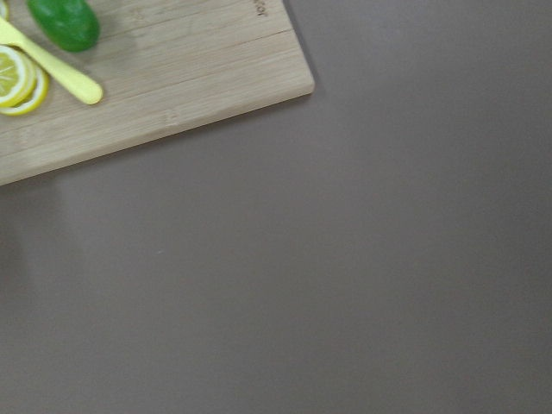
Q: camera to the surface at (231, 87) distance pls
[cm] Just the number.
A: 38.8
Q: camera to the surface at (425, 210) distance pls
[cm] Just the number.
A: 38.9
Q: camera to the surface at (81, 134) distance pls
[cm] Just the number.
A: 37.4
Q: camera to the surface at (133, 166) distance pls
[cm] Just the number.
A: 38.5
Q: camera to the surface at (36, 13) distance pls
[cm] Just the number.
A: 35.1
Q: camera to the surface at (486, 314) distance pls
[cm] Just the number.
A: 37.3
